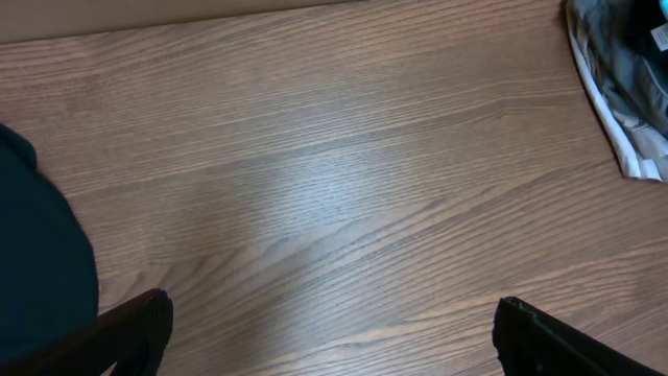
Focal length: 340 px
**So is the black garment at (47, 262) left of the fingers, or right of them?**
left

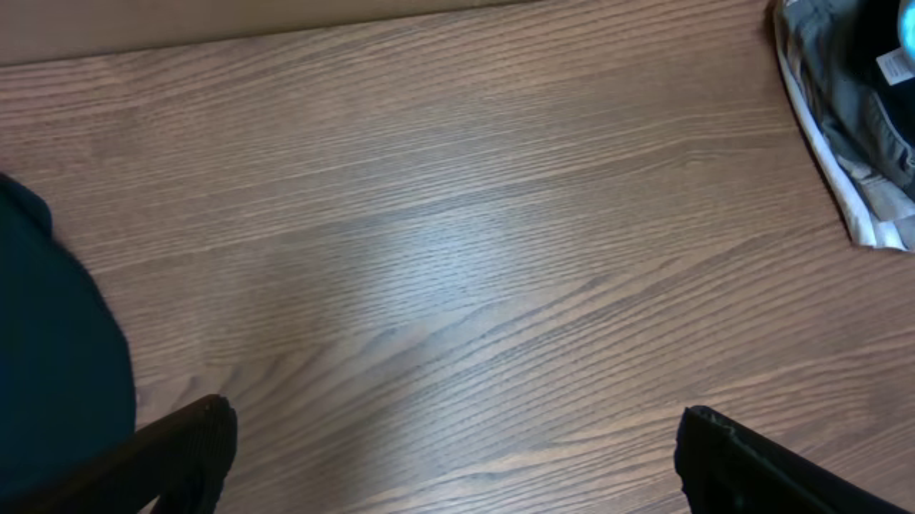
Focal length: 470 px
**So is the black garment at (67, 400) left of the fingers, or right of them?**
left

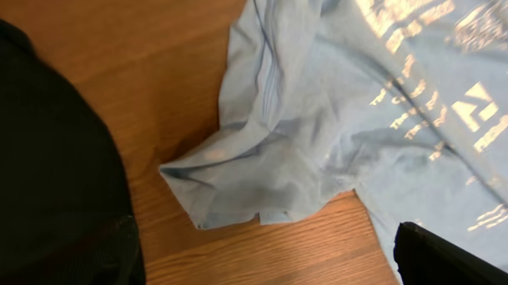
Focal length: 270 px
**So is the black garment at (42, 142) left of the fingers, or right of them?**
left

